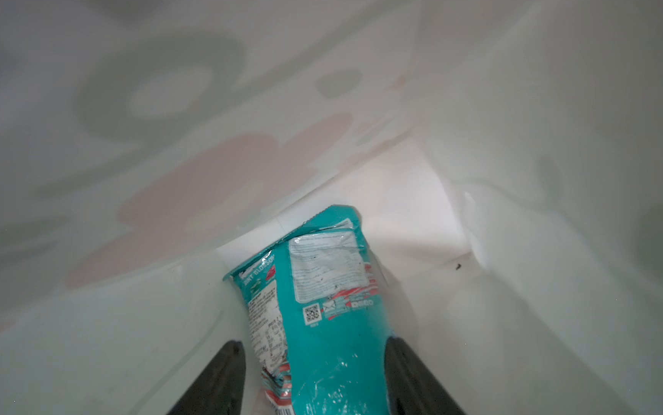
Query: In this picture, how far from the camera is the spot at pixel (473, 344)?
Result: 7.4 inches
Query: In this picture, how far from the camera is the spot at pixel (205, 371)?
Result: 2.9 inches
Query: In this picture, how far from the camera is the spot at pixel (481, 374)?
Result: 7.0 inches
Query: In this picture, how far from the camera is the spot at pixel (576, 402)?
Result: 6.2 inches
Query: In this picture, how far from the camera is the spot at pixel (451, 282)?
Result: 8.3 inches
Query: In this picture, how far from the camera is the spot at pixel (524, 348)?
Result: 7.0 inches
